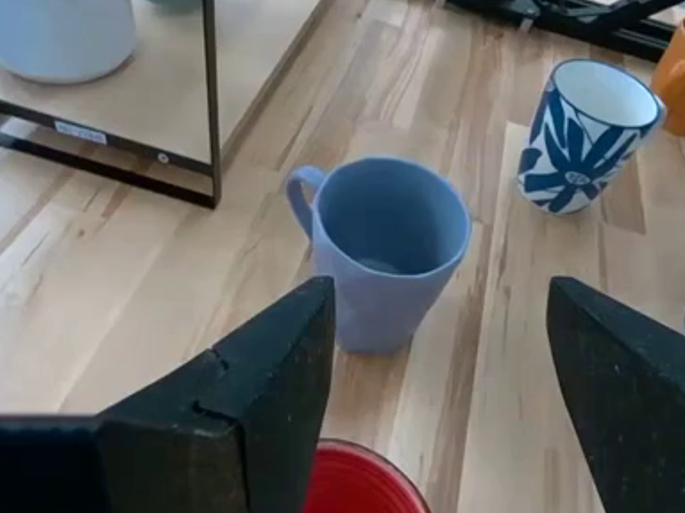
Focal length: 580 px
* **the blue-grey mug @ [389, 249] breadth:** 9.3 centimetres.
